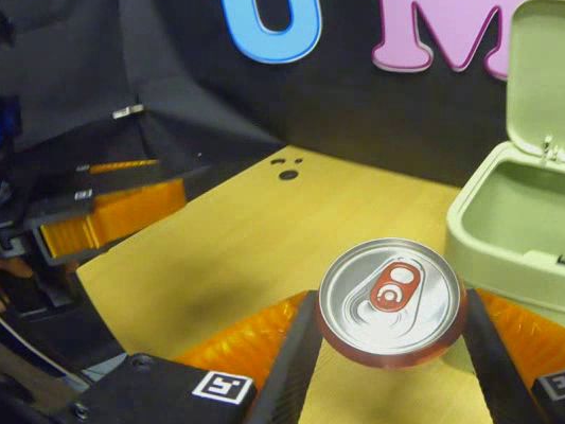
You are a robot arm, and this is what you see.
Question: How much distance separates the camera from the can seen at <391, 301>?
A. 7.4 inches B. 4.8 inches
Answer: B.

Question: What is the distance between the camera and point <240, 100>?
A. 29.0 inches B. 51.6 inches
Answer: A.

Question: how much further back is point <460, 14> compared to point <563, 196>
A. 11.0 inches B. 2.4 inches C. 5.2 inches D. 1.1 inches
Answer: B.

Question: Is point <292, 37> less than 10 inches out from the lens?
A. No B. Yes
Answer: A.

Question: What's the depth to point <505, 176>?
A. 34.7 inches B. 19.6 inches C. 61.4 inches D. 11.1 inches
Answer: D.

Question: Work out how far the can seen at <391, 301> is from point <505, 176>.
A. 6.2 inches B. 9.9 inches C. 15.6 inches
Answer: B.

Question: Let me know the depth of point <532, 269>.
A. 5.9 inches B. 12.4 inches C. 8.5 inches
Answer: A.

